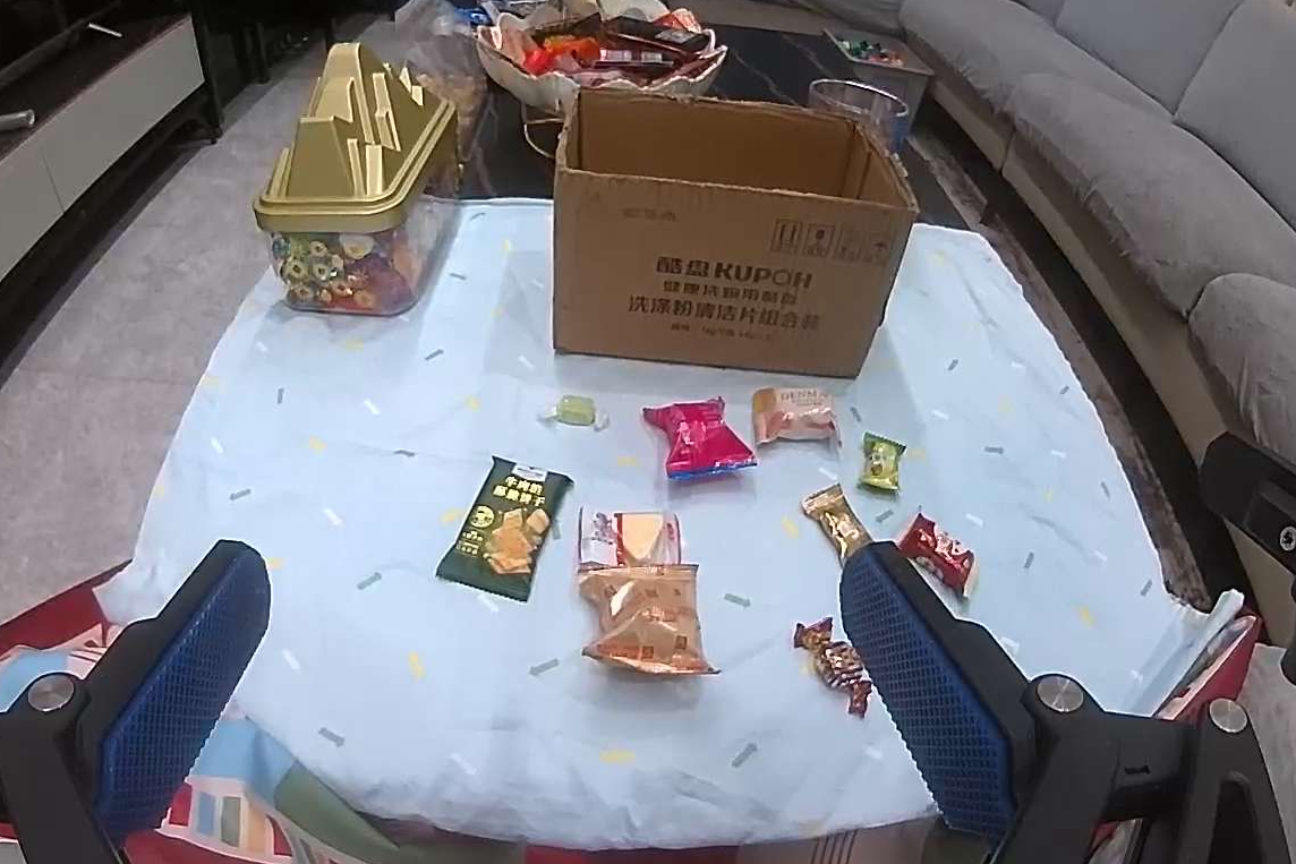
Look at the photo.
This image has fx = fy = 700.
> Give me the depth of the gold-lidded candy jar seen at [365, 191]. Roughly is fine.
49 centimeters.
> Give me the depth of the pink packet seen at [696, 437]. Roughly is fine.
42 centimeters.
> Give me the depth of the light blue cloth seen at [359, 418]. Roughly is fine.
47 centimeters.
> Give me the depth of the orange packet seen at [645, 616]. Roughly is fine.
32 centimeters.
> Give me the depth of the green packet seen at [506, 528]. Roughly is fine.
39 centimeters.
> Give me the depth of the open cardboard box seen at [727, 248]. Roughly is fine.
43 centimeters.
